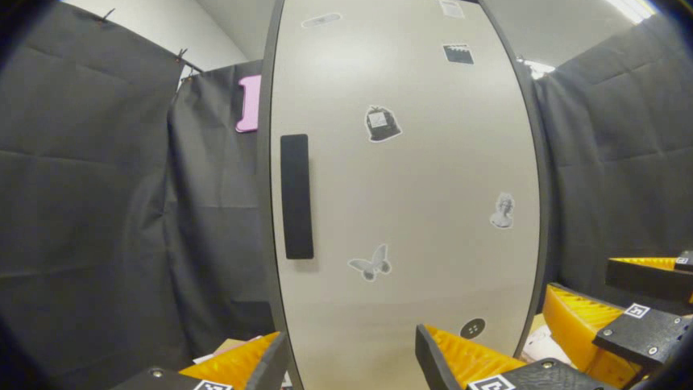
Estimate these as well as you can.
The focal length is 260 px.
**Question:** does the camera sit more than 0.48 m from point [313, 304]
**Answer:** No

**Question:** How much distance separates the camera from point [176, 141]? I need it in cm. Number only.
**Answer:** 96.6

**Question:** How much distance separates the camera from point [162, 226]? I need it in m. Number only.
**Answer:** 0.883

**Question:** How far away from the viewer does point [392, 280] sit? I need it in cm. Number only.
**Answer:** 30.1

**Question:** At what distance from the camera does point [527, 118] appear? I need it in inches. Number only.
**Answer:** 12.3

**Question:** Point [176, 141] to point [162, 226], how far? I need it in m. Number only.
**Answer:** 0.438

